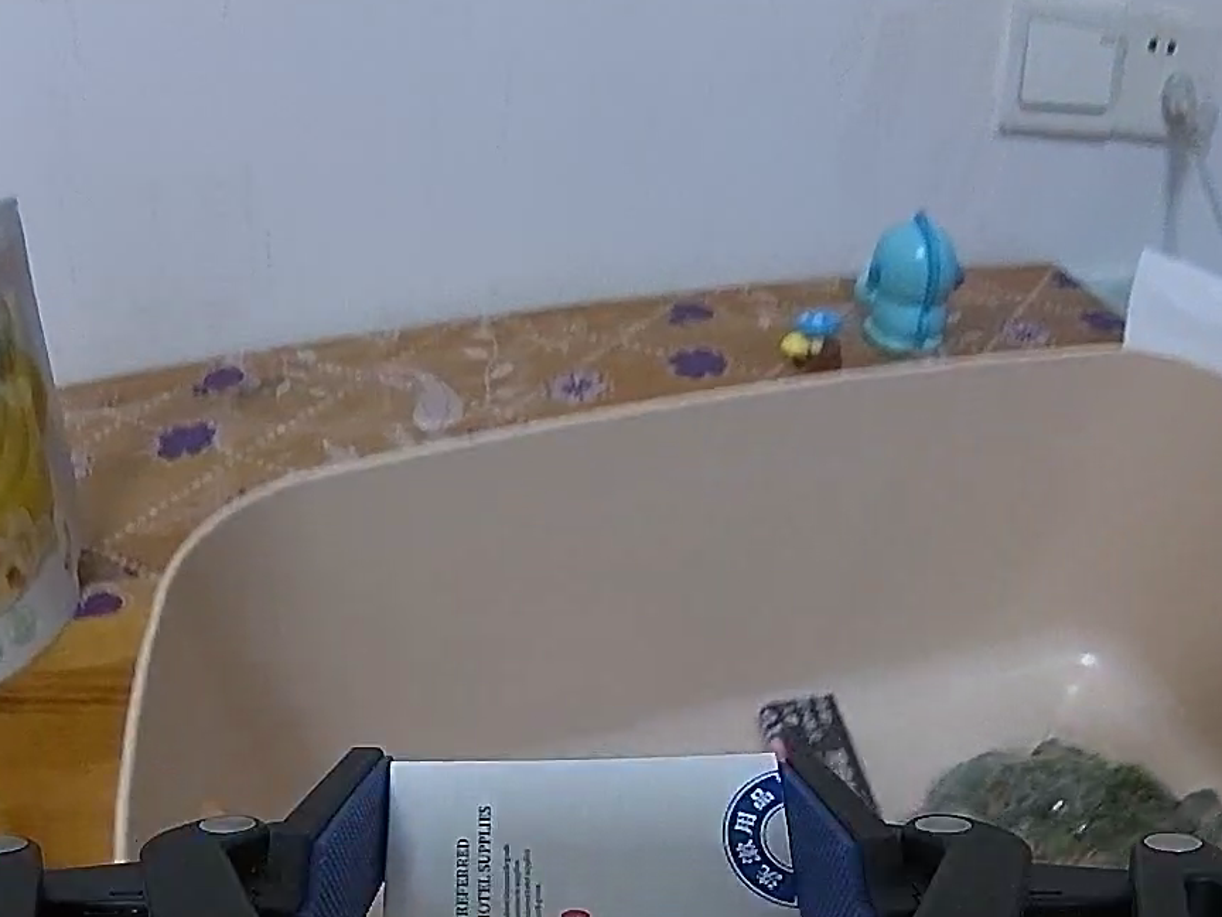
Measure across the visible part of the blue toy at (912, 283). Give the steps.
Physical size ~ 4.4 cm
Opposite edges: (866, 268), (950, 295)
Size in the image = sqrt((950 - 866)**2 + (295 - 268)**2) = 88 px
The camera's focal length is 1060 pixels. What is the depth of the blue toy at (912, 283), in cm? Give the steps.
Distance = focal length * physical size / size in the image = 1060 * 4.4 / 88 = 53.0 cm
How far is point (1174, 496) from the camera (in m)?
0.292
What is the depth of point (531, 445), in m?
0.250
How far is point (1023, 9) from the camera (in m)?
0.520
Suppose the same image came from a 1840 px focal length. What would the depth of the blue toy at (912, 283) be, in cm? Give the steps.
Distance = focal length * physical size / size in the image = 1840 * 4.4 / 88 = 92.0 cm
